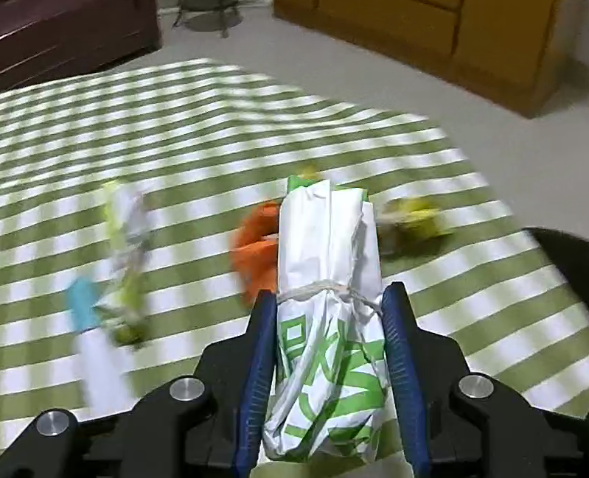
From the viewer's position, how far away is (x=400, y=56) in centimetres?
146.1

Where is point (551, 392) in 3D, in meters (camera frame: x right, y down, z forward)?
(0.101, 0.065, 0.155)

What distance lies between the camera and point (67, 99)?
0.36 meters

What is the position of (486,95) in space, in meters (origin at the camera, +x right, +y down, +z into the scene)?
(0.609, -0.451, 1.302)

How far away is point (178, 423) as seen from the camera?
0.236 ft

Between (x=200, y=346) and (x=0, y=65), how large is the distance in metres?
1.52

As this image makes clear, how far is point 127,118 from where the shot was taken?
0.34 metres

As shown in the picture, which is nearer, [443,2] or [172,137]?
[172,137]

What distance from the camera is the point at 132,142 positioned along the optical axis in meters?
0.31

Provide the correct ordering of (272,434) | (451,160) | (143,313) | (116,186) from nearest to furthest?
(272,434), (143,313), (116,186), (451,160)

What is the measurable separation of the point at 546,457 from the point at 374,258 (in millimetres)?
63

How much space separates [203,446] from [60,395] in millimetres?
128

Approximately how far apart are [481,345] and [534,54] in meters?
1.24

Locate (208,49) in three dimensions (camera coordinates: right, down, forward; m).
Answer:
(-0.333, -0.706, 1.590)

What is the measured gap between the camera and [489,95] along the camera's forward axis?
4.229ft

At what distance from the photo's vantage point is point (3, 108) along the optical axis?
35.7 centimetres

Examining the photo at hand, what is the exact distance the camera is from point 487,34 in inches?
45.89

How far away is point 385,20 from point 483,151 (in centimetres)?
62.3

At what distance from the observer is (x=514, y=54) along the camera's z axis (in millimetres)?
1137

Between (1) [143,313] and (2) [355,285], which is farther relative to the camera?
(1) [143,313]

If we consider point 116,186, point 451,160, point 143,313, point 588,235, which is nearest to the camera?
point 143,313

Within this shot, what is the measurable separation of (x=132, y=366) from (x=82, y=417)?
0.102ft
